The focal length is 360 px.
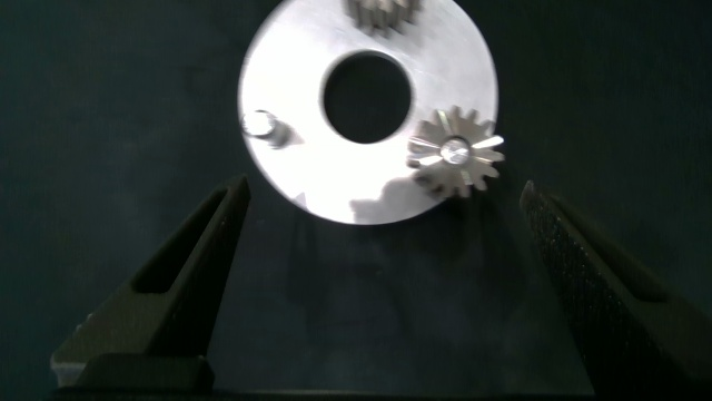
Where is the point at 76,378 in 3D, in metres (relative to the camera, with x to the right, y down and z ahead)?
(-0.049, 0.031, 0.062)

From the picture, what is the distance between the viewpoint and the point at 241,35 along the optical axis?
0.681 feet

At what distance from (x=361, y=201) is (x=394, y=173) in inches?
0.93

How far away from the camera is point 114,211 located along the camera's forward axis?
8.31 inches

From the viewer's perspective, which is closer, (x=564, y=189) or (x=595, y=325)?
(x=595, y=325)

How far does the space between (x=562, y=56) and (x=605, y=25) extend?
0.094 ft

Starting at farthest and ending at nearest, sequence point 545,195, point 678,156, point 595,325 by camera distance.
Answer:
point 678,156, point 545,195, point 595,325

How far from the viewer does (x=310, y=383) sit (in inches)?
8.08

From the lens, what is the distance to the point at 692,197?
193 mm

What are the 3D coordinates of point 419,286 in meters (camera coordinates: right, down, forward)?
(0.036, 0.048, 0.202)

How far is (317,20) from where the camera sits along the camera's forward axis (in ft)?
0.65

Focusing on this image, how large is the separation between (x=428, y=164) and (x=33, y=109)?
0.23 m

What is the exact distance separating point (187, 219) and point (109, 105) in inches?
6.47

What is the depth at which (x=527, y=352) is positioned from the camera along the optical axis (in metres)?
0.20

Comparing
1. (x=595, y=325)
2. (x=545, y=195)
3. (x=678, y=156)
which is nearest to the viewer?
(x=595, y=325)

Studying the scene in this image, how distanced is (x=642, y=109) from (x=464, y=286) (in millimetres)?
137

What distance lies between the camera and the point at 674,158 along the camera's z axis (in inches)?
7.62

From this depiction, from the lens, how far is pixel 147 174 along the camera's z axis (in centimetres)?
21.0

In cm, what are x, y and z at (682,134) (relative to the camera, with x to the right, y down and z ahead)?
(17.6, -3.6, 19.3)

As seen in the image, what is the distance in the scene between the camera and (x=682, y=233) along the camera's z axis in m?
0.19

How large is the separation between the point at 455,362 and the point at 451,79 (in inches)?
6.14

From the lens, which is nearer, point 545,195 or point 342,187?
point 545,195

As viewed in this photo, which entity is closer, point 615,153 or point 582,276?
point 582,276
